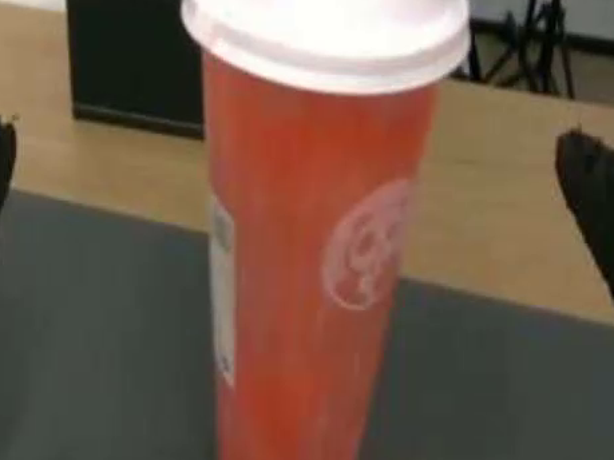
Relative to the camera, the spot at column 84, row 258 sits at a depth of 15.4 in.
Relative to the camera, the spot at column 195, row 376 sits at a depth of 13.6 in.
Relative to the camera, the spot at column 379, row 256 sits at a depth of 8.5 in.
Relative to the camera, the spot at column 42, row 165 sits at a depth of 17.6 in.
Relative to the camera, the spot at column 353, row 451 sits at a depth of 10.6 in.
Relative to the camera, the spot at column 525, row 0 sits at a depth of 101.2 in.
